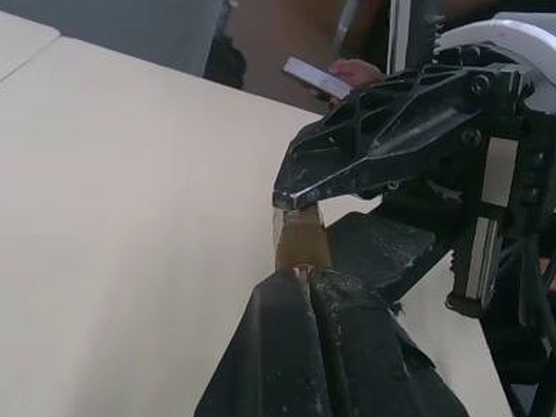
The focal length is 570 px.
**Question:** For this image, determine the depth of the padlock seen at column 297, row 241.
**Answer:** 10.4 cm.

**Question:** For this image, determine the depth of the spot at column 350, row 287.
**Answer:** 8.4 cm.

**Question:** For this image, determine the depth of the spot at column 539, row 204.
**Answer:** 15.4 cm.

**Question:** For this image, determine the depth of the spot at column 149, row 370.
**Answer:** 26.0 cm.

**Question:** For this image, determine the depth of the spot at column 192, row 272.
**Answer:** 32.8 cm.

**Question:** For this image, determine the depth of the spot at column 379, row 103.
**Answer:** 13.7 cm.

